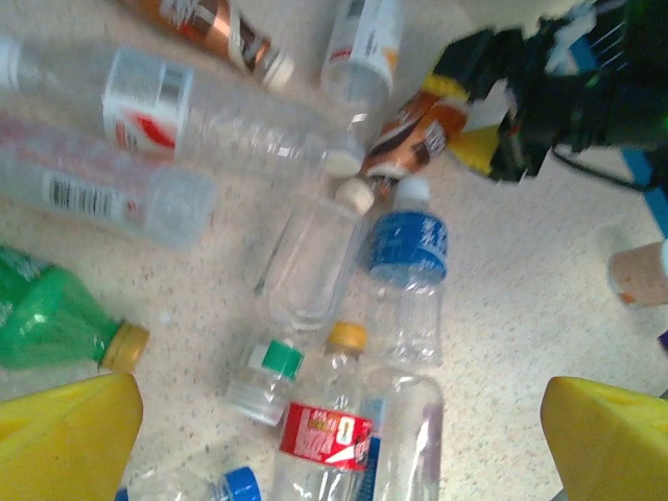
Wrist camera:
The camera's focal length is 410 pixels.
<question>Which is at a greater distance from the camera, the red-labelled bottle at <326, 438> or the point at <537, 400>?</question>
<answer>The point at <537, 400>.</answer>
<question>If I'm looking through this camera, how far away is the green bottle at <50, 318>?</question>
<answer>0.217 m.</answer>
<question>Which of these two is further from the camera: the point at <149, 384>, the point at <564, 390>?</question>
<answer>The point at <149, 384>.</answer>
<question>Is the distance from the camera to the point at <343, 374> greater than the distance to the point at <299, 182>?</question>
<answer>No.</answer>
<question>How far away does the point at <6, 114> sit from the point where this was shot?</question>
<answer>0.250 m.</answer>
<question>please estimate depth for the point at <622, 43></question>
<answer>0.266 m.</answer>
